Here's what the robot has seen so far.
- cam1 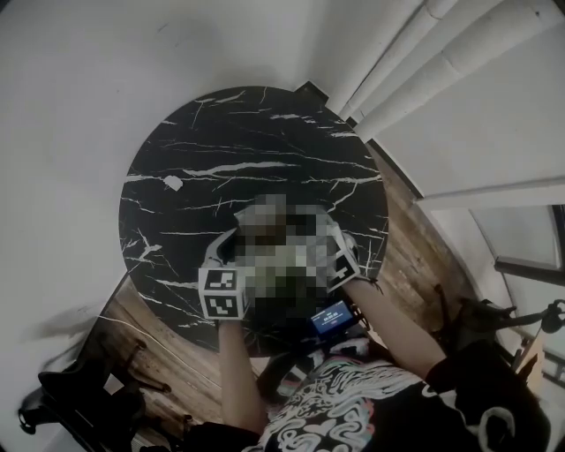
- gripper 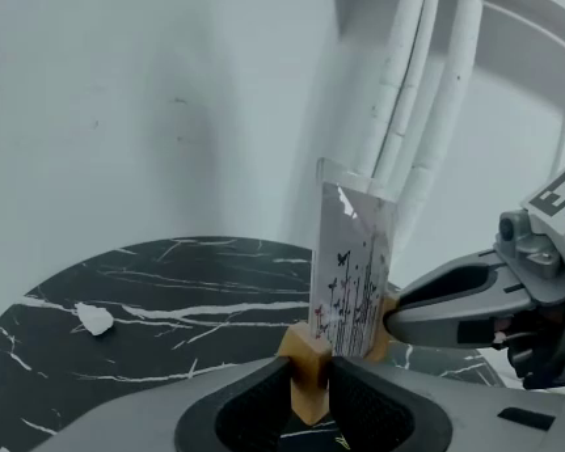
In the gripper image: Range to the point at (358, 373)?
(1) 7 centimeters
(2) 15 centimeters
(1)
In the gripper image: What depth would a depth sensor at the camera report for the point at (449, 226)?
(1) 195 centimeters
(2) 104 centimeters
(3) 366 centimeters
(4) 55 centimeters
(4)
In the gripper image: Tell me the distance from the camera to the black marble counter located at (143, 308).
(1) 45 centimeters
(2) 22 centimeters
(2)
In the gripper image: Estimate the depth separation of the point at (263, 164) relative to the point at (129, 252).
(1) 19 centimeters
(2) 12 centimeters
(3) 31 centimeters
(3)
